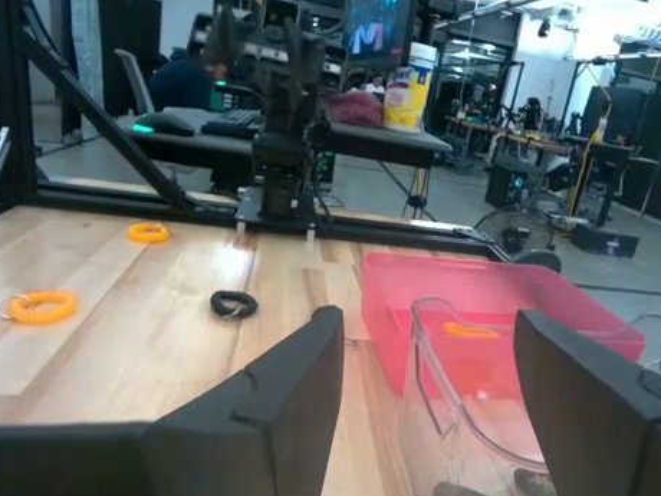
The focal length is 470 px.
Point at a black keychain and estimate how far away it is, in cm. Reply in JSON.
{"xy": [232, 304], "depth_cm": 49.8}
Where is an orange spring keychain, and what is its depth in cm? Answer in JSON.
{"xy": [25, 314], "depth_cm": 41.0}
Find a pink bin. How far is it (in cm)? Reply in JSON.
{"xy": [487, 289], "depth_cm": 58.9}
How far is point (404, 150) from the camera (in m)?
1.076
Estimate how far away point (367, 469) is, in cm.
32.5
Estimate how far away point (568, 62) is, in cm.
516.2
